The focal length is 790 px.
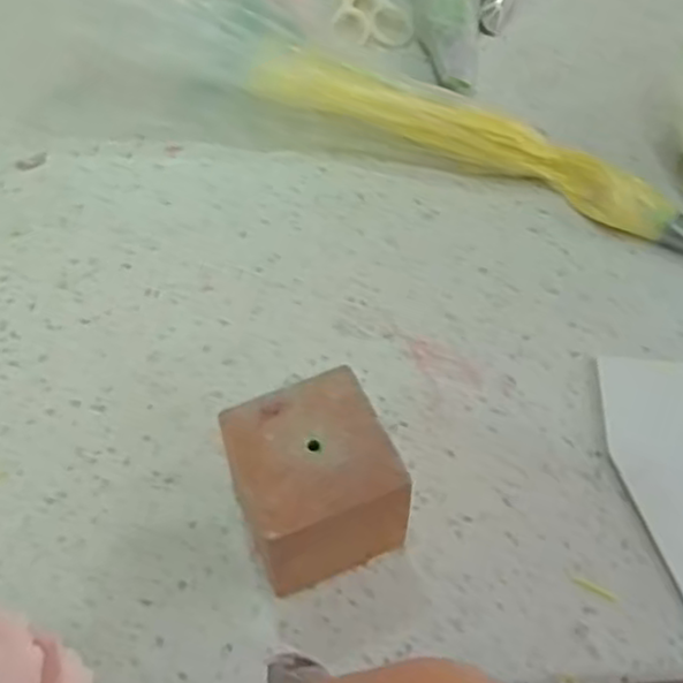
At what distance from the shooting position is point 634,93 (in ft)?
1.532

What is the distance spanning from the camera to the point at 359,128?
41.2 cm

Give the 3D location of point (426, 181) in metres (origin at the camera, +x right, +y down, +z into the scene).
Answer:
(0.045, -0.084, 0.413)

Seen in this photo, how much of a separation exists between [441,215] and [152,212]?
0.148 metres

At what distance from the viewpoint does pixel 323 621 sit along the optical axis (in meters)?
0.281

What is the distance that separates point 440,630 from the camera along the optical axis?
0.916ft

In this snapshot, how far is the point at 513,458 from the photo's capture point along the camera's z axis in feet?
1.042

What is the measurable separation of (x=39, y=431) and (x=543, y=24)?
0.400 metres

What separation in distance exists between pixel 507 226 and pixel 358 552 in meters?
0.187

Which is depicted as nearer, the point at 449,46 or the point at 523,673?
the point at 523,673

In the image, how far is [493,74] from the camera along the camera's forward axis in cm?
47.8

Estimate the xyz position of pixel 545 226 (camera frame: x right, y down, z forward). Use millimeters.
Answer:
(102, -58, 396)

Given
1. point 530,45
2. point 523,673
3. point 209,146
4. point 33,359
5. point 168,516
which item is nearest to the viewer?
point 523,673

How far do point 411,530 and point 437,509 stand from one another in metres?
0.013

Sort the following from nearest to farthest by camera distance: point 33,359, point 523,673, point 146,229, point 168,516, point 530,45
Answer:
point 523,673 → point 168,516 → point 33,359 → point 146,229 → point 530,45

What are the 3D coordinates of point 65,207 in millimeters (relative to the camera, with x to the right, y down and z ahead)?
(-145, -70, 408)

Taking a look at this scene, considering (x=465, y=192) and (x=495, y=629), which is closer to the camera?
(x=495, y=629)

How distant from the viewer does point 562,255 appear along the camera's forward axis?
1.260 ft

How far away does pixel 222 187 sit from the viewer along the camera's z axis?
16.32 inches

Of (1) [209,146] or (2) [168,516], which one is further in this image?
(1) [209,146]

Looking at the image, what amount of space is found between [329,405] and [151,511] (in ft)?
0.286

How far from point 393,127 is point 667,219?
14.2 cm

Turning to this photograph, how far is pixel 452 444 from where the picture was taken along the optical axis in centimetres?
32.2
